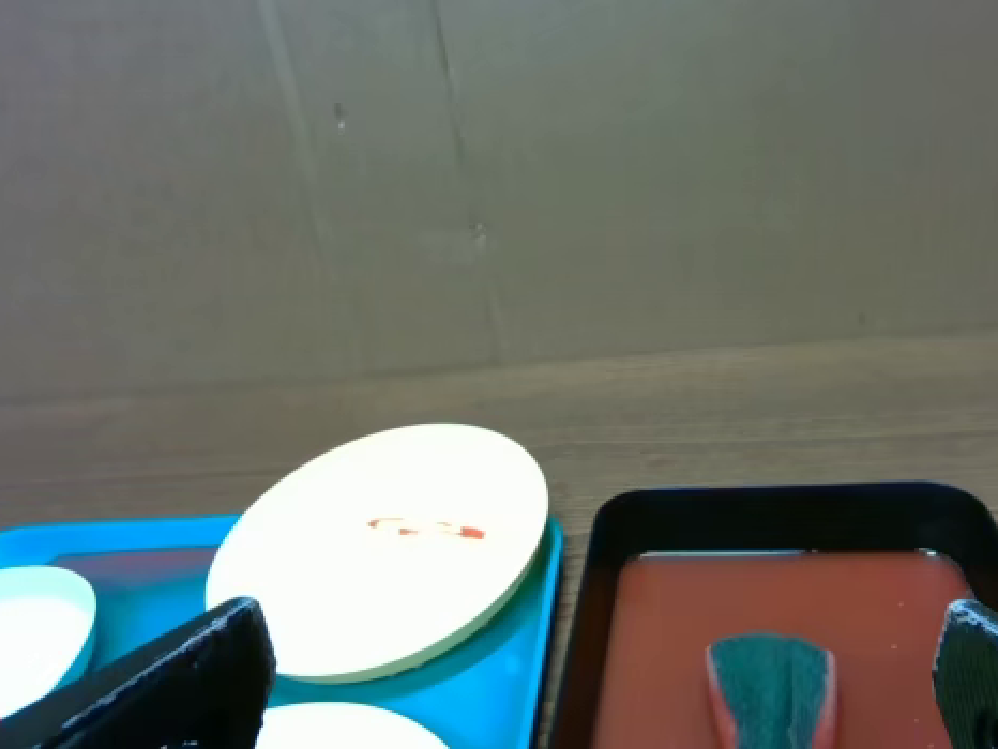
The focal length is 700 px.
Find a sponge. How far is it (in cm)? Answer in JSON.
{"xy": [769, 670], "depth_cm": 26.5}
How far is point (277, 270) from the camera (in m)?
0.641
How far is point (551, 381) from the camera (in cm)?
60.9
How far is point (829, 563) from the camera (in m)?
0.355
